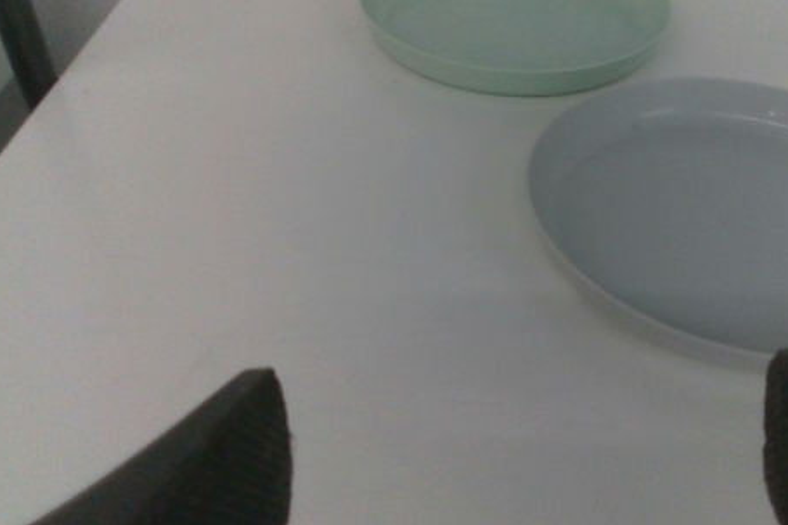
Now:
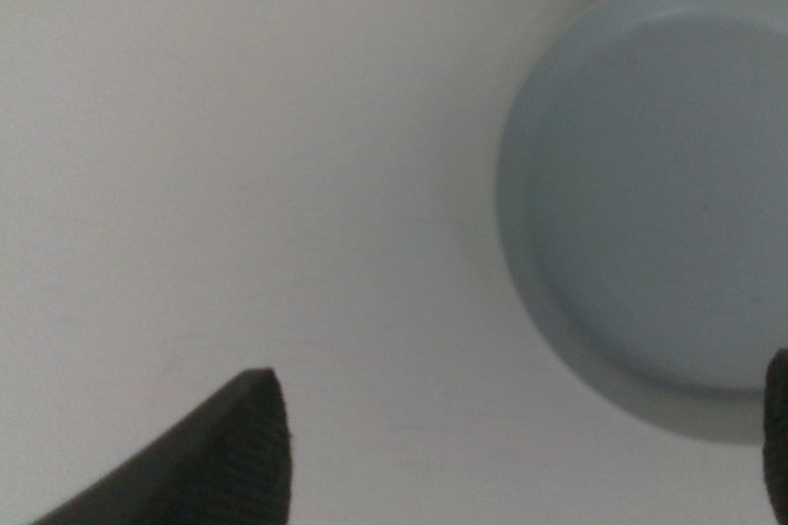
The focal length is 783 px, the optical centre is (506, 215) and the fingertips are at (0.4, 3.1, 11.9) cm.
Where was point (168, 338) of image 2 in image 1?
[206, 334]
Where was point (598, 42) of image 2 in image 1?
[596, 130]
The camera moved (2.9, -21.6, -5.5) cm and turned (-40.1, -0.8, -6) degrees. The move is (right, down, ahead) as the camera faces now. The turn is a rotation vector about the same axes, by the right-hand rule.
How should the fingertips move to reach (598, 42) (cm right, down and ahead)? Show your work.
Match in image 1: (596, 130)
Lens distortion: small
With the camera's turn undone = (596, 130) rotated by (40.1, 0.8, 6) degrees = (699, -585)
Disparity in y = -585 - 42 = -627 px
Pixels from centre = -585 - 215 = -800 px
Depth = (focal length · move down - pixels from centre · move ahead) / disparity = (783 · (-21.6) - (-800) · (-5.5)) / (-627) = (-16912.8 - 4400) / (-627) = -21312.8 / (-627) = 34.0 cm
Right of the camera = (x - centre x) · depth / focal length = (598 - 506) · 34.0 / 783 = 4.0 cm
Down from the camera = (y - centre y) · depth / focal length = (42 - 215) · 34.0 / 783 = -7.5 cm
Offset = (right, down, depth) - fingertips = (4.0, -7.5, 34.0) - (0.4, 3.1, 11.9) = (3.6, -10.6, 22.1) cm
Is that point where the fingertips would close? no
